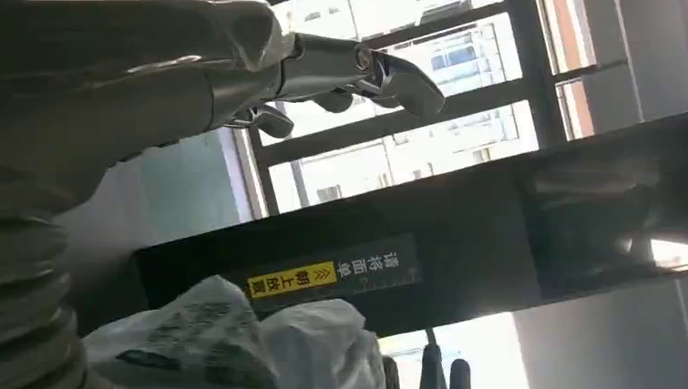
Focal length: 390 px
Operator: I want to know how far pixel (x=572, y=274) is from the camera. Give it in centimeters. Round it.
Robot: ~34 cm
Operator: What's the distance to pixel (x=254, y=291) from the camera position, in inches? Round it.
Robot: ~15 in
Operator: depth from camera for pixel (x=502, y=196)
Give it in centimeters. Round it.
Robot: ~34 cm
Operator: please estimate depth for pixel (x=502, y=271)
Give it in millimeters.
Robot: ~342 mm
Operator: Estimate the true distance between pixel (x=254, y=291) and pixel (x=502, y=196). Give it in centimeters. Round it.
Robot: ~25 cm
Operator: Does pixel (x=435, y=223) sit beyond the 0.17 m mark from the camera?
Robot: yes
